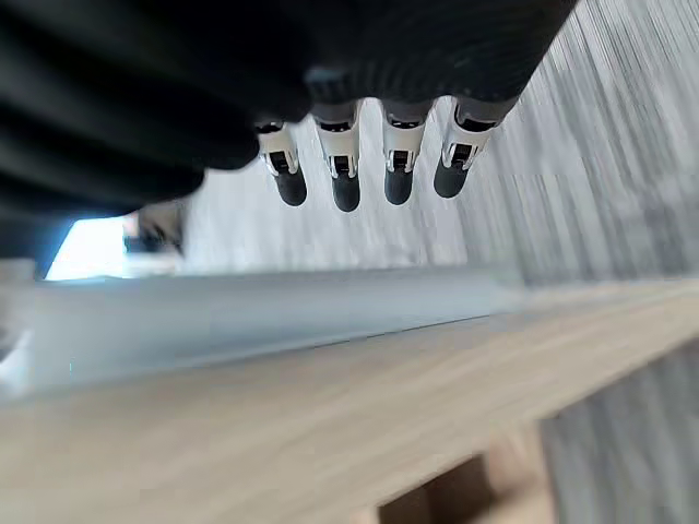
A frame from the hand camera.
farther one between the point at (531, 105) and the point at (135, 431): The point at (531, 105).
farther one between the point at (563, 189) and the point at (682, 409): The point at (563, 189).
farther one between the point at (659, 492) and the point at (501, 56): The point at (659, 492).
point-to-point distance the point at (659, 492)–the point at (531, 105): 0.74m.
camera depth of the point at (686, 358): 0.52m.
